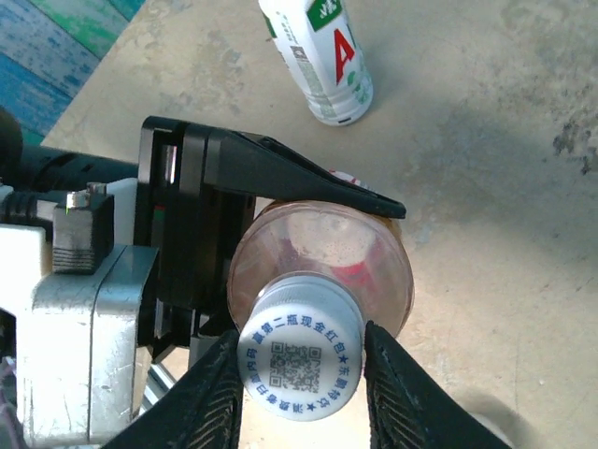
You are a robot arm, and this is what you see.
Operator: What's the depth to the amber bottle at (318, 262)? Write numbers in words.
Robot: Twelve centimetres
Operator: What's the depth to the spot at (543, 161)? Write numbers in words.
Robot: Thirty-one centimetres
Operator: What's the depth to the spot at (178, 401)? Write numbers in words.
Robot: Six centimetres
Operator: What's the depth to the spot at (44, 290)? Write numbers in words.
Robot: Eight centimetres
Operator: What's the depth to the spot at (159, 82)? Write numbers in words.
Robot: Fifty centimetres
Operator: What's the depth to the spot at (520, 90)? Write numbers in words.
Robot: Thirty-three centimetres
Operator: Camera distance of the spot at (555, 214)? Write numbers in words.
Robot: Twenty-nine centimetres
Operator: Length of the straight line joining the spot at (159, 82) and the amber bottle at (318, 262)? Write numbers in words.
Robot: Forty-seven centimetres
